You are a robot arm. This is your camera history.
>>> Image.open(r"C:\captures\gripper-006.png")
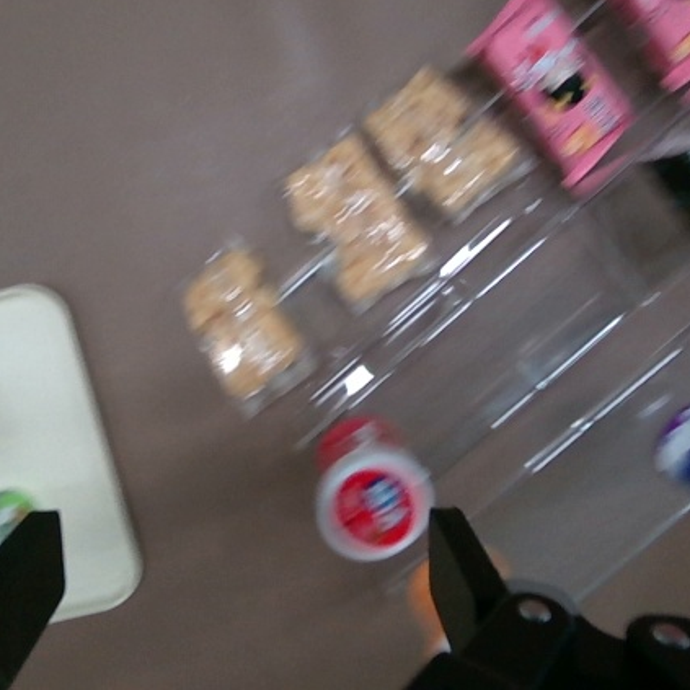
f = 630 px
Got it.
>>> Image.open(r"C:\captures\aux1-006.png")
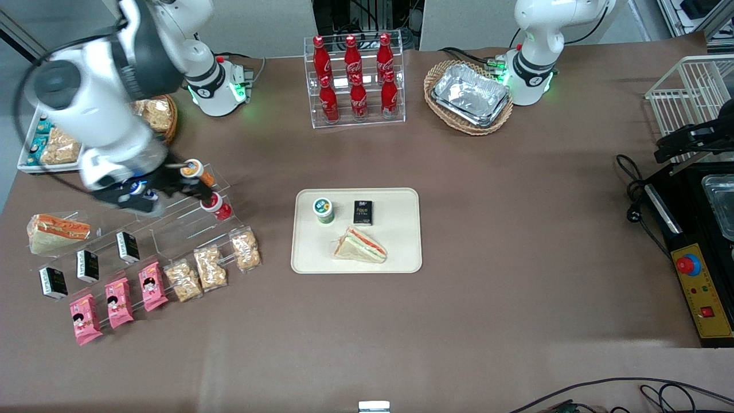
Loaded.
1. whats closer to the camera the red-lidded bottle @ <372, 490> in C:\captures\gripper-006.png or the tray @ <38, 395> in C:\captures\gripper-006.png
the red-lidded bottle
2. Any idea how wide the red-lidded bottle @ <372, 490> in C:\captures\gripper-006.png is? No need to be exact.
~6 cm
